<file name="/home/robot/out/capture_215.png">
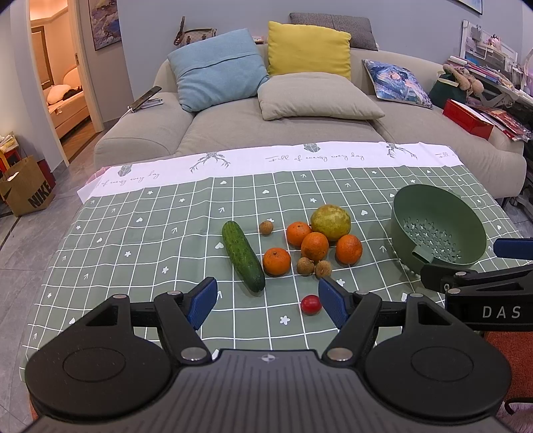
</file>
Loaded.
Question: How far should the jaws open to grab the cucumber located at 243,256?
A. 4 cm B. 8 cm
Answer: A.

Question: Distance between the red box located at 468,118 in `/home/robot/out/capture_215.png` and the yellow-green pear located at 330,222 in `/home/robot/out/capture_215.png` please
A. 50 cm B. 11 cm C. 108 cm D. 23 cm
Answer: C.

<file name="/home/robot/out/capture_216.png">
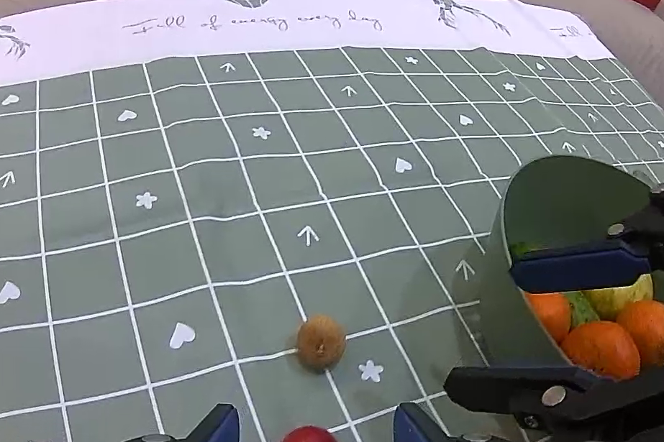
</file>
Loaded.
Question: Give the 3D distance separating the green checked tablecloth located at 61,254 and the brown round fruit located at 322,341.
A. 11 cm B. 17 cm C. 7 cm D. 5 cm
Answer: B.

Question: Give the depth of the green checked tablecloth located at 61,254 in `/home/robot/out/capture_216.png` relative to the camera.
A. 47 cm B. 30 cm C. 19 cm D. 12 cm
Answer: B.

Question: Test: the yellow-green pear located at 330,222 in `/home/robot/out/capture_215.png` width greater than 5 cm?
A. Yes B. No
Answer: A.

